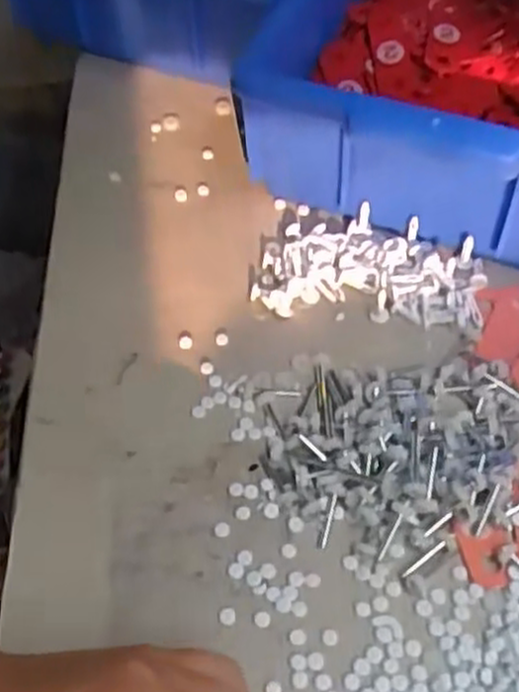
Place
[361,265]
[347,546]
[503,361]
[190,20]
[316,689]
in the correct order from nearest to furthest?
[316,689] < [347,546] < [503,361] < [361,265] < [190,20]

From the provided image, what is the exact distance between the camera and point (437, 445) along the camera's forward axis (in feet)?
1.30

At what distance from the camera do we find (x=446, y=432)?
40.0 centimetres

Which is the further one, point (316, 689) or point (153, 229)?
point (153, 229)

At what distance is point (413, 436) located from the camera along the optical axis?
0.40m

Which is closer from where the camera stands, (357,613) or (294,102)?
(357,613)

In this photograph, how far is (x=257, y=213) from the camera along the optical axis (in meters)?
0.52

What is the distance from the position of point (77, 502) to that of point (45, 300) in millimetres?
124

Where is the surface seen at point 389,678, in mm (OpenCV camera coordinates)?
(58, 148, 345)

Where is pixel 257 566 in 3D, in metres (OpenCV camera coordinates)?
(-0.001, 0.107, 0.376)

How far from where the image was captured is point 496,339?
0.45 meters

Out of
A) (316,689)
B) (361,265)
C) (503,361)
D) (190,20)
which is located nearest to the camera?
(316,689)

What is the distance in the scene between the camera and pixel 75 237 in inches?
19.89

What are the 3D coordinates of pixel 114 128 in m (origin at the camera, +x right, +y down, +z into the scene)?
(-0.103, -0.153, 0.567)

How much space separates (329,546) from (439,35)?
0.35m

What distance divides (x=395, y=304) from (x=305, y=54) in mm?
191

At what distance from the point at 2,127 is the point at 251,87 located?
0.66 meters

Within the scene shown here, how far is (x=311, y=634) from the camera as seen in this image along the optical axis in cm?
35.7

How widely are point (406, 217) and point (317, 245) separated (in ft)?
0.18

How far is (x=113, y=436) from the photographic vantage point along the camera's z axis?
421 mm

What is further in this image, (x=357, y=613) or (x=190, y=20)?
(x=190, y=20)

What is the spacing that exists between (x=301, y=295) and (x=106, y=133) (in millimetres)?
201

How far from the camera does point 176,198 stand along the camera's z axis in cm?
52.5
